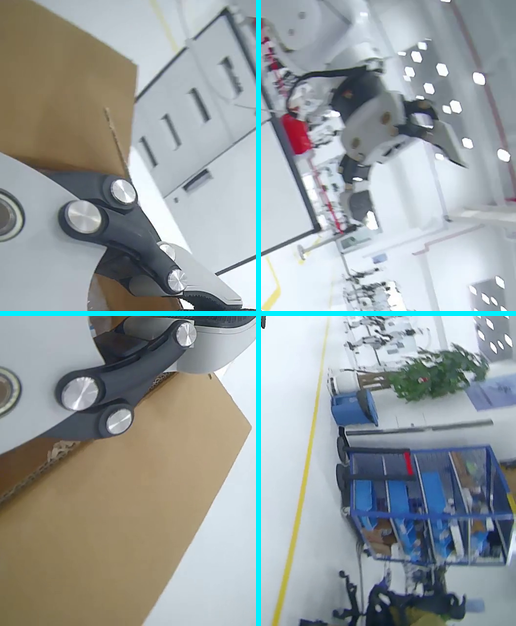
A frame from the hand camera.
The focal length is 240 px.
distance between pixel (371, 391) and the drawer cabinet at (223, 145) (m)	3.7
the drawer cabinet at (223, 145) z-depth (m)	0.7
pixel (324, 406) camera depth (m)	3.0
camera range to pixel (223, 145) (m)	0.7
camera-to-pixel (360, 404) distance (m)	3.1
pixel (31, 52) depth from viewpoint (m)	0.2
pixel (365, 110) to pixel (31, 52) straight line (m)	0.3
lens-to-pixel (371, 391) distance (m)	3.4
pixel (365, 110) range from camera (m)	0.3
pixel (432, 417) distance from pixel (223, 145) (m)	3.7
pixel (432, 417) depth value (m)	2.8
